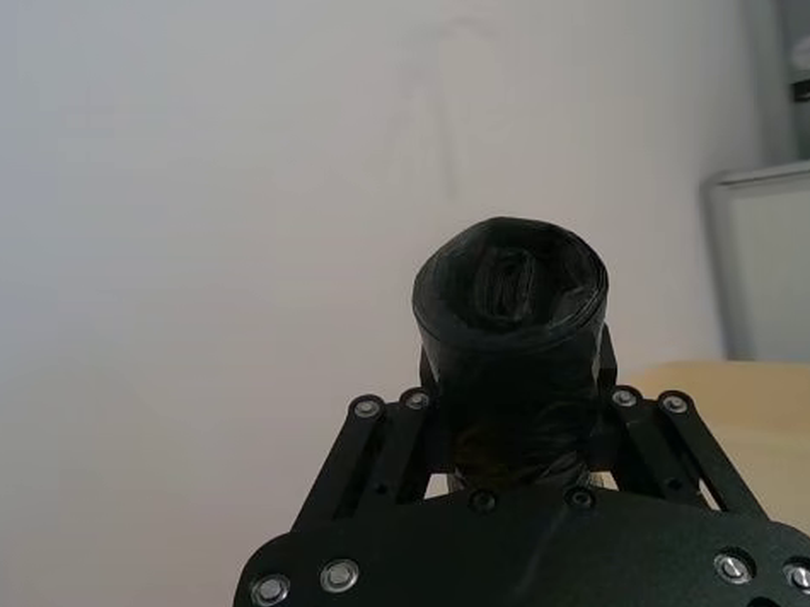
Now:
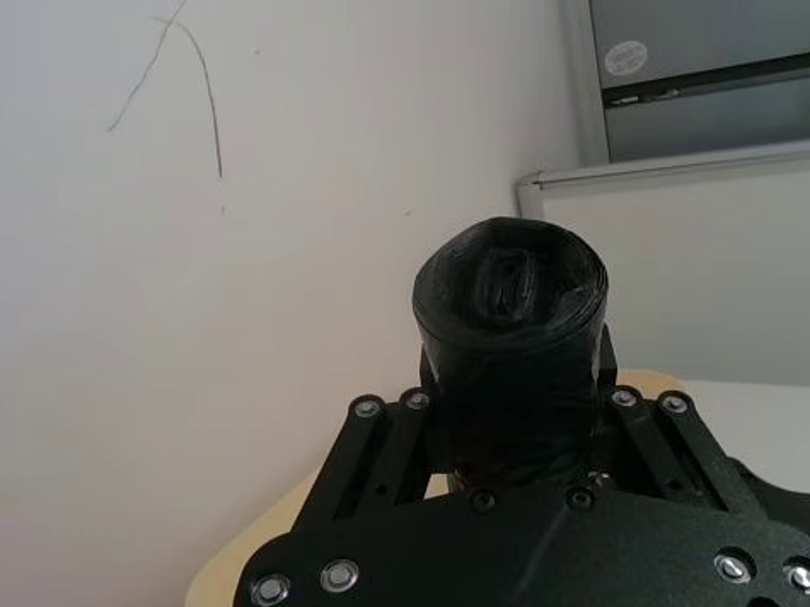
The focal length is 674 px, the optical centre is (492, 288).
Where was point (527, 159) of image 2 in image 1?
[716, 160]
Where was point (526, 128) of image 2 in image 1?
[714, 132]
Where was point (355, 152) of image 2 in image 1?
[560, 171]
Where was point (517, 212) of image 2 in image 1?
[707, 214]
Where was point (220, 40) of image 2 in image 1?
[453, 87]
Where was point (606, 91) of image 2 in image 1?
[795, 85]
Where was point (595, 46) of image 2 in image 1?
[784, 42]
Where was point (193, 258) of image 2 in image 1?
hidden
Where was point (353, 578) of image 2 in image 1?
on the gripper
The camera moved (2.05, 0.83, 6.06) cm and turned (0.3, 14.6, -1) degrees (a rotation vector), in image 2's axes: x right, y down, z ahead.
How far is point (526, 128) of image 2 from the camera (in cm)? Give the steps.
Same point in image 1: (714, 132)
Lens distortion: small
With the camera's turn undone = (714, 132) rotated by (-0.3, -14.6, 1) degrees = (537, 145)
Parallax in y = 145 − 128 = 17 px
Pixels from centre = 145 − 288 = -143 px
Depth = (focal length × move down − pixels from centre × move ahead) ÷ parallax = (674 × 0.83 − (-143) × 6.06) ÷ 17 = (559.42 − (-866.58)) ÷ 17 = 1426 ÷ 17 = 83.9 cm
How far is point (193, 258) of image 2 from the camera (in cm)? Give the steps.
Same point in image 1: hidden, so can't triangulate
Depth ≈ 43.3 cm
